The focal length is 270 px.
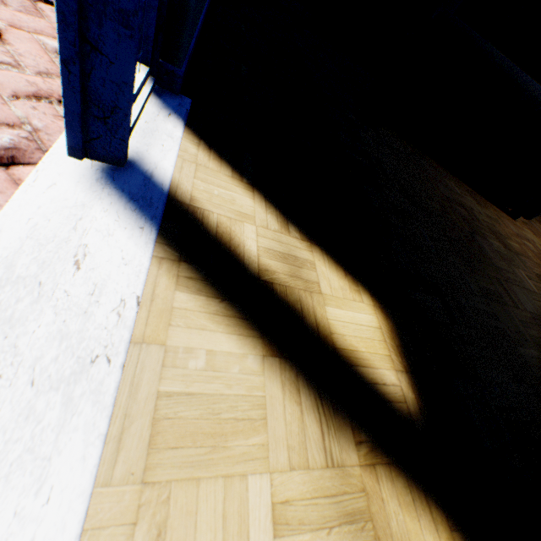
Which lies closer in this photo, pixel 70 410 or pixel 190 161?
pixel 70 410

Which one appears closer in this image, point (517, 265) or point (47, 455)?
point (47, 455)

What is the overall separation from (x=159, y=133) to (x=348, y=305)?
996 mm

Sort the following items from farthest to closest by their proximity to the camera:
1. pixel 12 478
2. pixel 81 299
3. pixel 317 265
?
pixel 317 265, pixel 81 299, pixel 12 478

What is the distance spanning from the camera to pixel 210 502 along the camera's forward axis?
0.50m

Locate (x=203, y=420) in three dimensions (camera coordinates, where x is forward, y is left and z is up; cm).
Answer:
(57, 14, -32)

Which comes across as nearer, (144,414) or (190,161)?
(144,414)

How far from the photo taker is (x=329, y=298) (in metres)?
0.98

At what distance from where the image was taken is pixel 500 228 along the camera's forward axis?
2846 millimetres

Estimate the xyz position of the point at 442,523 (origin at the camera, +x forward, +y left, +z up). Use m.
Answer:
(0.68, -0.43, -0.64)

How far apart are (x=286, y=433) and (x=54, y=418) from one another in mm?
462

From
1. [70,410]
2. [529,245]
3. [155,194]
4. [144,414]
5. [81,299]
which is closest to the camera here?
[70,410]

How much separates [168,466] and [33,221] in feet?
2.04

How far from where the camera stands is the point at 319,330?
0.87m

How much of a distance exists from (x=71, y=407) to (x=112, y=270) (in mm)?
307

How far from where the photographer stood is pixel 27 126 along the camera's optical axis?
3.05ft

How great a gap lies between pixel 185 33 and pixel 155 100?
0.30 metres

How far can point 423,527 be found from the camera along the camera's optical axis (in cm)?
66

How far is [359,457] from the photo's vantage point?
683 mm

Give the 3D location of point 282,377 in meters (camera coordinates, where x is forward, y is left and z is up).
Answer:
(0.71, -0.03, -0.28)

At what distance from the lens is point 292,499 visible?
563mm

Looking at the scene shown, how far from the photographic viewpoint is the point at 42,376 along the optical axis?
19.3 inches

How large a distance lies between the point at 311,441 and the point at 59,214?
0.84m
